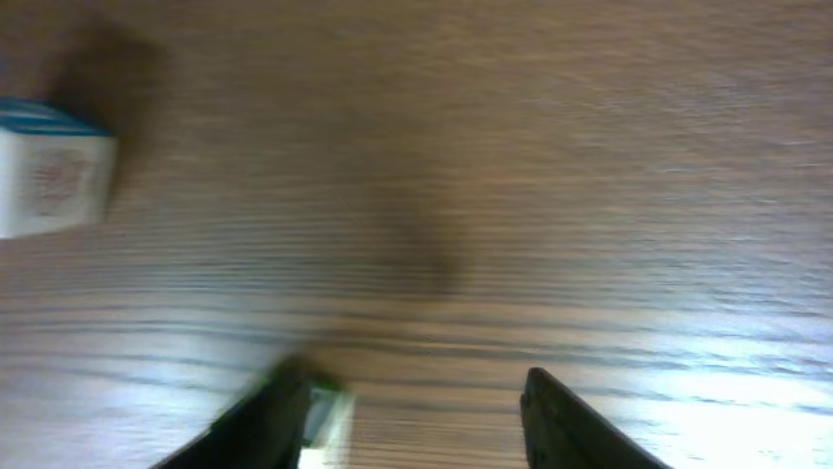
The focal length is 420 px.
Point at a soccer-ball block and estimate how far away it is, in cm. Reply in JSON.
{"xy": [56, 150], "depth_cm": 11.6}
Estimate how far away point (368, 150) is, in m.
0.121
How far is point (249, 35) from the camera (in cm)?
12.1
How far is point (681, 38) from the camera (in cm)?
10.2
